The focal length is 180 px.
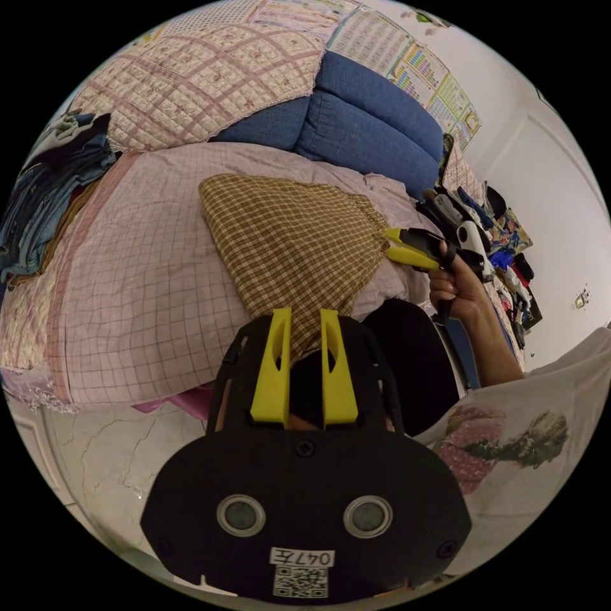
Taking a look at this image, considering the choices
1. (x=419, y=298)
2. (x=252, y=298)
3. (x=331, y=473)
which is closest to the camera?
(x=331, y=473)

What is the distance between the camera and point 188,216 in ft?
1.078

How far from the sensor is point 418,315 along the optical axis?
399 millimetres

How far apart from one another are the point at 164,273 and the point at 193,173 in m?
0.457

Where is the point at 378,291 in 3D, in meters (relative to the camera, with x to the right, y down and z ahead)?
(0.178, -0.052, 0.438)

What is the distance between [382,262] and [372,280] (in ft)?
0.275

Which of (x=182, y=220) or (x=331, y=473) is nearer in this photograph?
(x=331, y=473)

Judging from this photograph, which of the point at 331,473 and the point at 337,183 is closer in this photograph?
the point at 331,473

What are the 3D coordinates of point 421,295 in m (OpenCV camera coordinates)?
(0.366, -0.052, 0.519)

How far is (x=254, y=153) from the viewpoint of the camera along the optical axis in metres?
0.612

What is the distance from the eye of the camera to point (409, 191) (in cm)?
117.8

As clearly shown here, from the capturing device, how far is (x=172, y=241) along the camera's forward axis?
0.285m

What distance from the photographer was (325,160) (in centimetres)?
85.3

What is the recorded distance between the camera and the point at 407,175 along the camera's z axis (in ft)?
3.422

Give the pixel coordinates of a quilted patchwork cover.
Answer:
(204, 76)

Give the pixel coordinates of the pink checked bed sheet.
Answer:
[139, 287]

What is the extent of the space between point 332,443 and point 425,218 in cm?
145.0

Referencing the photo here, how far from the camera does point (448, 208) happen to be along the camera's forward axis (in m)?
0.864

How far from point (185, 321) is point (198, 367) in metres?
0.076

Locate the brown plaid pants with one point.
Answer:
(286, 248)
